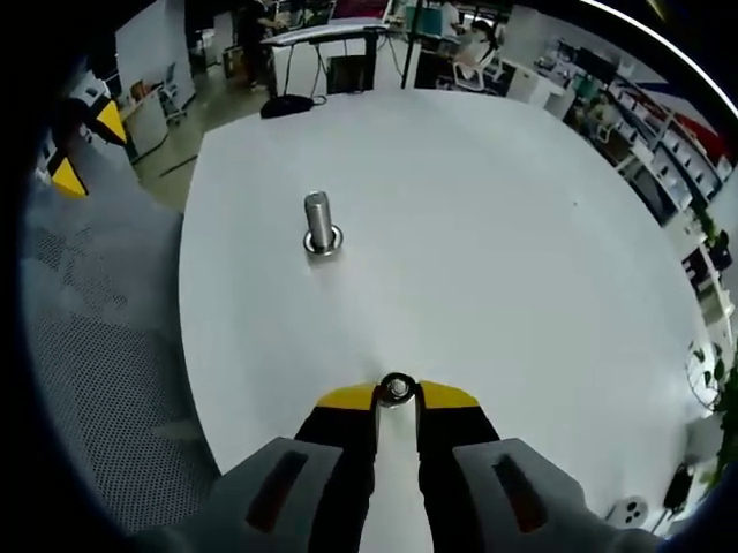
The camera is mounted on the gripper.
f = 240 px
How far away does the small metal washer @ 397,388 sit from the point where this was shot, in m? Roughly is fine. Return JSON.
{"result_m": 0.12}
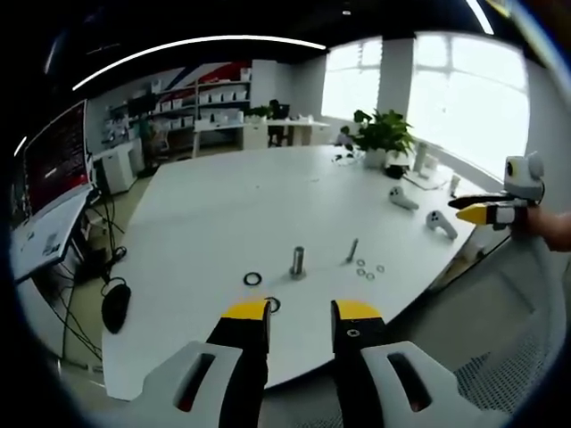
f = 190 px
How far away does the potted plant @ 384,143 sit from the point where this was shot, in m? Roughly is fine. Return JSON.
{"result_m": 0.86}
